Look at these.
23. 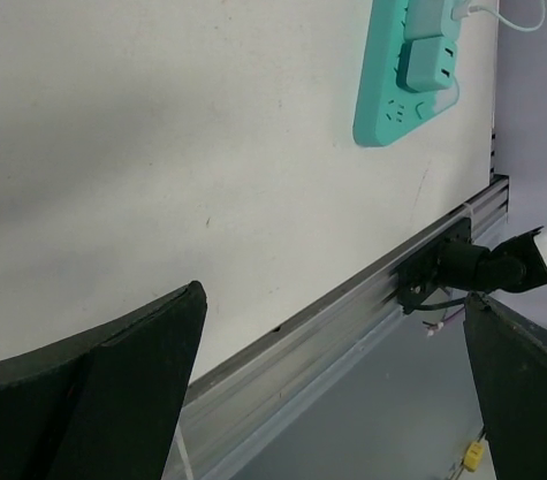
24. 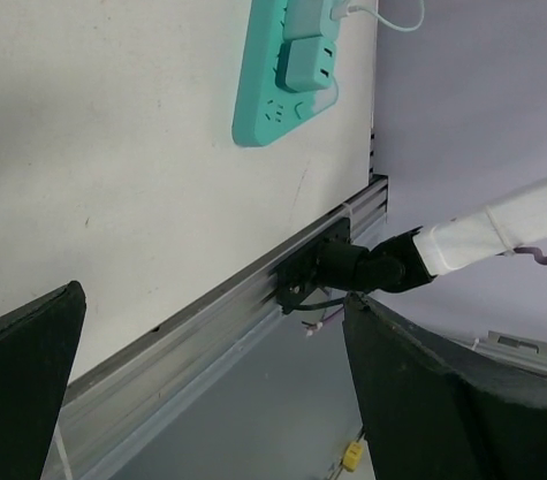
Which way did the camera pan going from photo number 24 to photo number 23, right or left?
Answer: Left.
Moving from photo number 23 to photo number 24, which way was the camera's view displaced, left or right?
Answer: Right.
